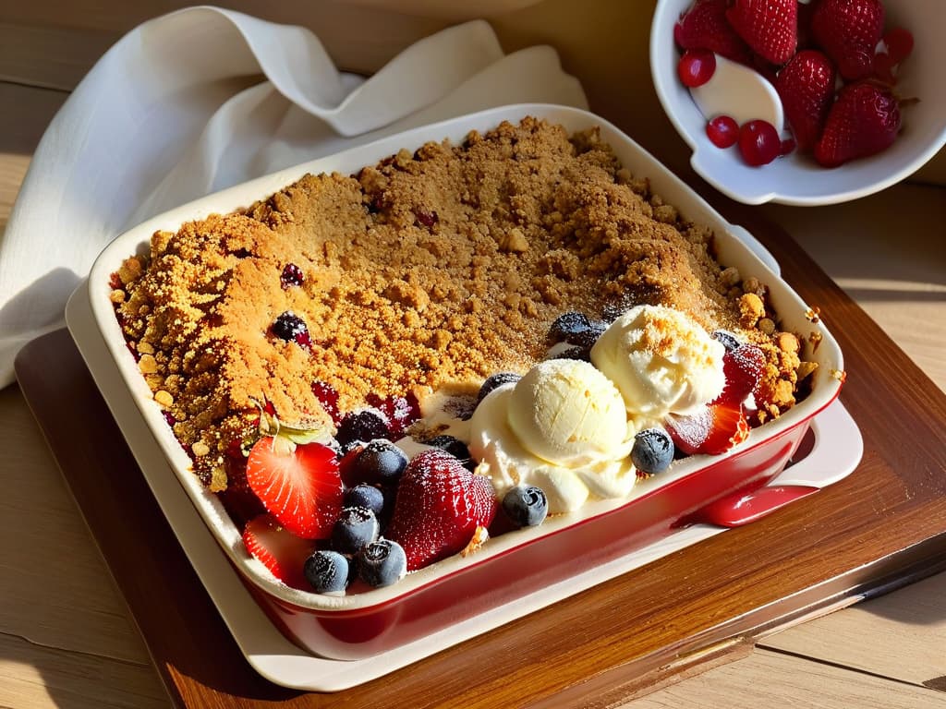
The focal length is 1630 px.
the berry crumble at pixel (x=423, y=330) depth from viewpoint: 0.59 m.
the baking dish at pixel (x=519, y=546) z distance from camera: 0.51 m.
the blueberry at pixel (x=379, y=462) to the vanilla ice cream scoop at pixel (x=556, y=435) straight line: 0.06 m.
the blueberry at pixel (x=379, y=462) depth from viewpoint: 0.52 m.
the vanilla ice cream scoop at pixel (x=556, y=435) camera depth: 0.52 m.
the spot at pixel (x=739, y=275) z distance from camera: 0.60 m.
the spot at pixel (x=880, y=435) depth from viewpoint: 0.61 m.
